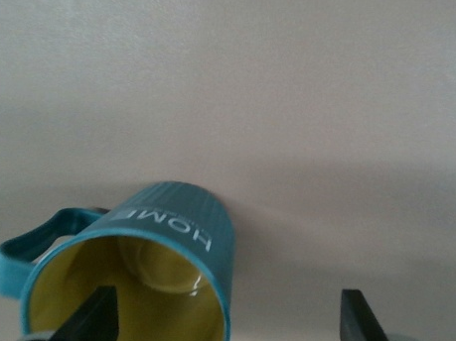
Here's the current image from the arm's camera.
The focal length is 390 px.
Is the ribbed dark teal mug at pixel (x=161, y=230) left or right of the gripper, and by how much (cm)? Answer: 2.8 left
what in-plane offset gets the end effector aligned with the handle at pixel (x=15, y=255) in the wrist cam view
(in cm) Answer: 9.5 left, 1.7 up
Homework: given the wrist camera view, must the robot's hand move up or down to point directly at the ribbed dark teal mug at pixel (x=161, y=230)? Answer: up
How much reach is still needed along the approach axis to get level with the handle at pixel (x=15, y=255) (cm)? Just the number. Answer: 0.6
